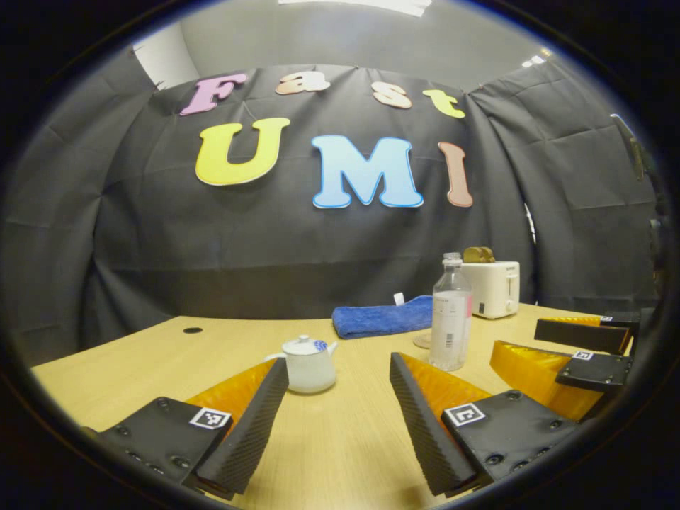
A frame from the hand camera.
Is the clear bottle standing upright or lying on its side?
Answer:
The clear bottle is standing upright.
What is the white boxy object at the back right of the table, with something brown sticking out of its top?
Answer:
It is a toaster.
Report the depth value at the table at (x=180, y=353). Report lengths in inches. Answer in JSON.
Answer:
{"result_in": 12.8}
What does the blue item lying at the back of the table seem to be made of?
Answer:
Soft fabric, like towelling
